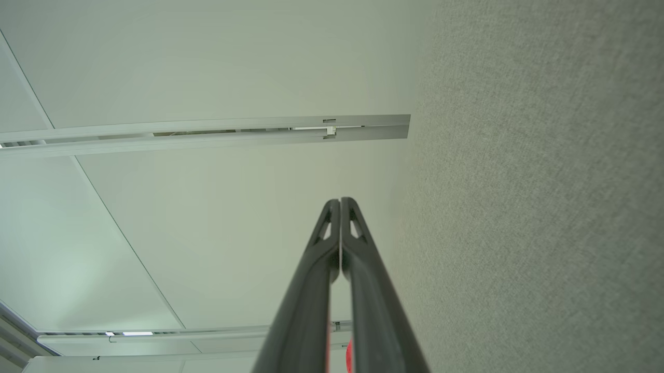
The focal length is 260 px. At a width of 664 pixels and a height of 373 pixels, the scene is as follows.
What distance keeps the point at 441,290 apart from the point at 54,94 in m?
0.985

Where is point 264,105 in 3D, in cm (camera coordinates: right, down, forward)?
(-17.9, -21.3, 68.7)

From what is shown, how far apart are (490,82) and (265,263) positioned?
95.2cm

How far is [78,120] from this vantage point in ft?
2.216

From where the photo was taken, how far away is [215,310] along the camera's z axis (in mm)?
1107

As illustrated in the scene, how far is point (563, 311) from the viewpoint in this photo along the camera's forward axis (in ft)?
0.463

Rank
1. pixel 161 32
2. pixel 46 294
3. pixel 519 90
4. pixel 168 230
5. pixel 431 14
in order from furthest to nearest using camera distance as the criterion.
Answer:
pixel 46 294 > pixel 168 230 > pixel 161 32 > pixel 431 14 > pixel 519 90

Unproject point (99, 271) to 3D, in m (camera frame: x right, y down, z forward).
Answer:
(-0.873, 0.324, 0.934)

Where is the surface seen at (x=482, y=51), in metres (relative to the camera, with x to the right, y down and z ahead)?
(0.120, -0.107, 0.202)

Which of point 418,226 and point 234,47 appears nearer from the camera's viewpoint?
point 418,226

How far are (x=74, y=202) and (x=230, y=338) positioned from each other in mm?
849

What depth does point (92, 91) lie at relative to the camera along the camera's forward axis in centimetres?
63.8

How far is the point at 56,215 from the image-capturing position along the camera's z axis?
79.1 cm

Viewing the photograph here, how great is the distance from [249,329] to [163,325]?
0.382 metres

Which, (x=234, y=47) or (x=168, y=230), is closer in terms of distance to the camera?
(x=234, y=47)

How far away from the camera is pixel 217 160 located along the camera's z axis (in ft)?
2.441

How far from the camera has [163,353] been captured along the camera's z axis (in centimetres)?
124.3

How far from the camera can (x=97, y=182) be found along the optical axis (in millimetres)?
740

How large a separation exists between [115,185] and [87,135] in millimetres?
160

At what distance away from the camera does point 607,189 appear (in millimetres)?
116

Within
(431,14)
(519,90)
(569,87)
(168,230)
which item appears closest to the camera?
(569,87)

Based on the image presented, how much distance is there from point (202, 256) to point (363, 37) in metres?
0.884

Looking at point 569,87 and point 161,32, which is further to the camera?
point 161,32
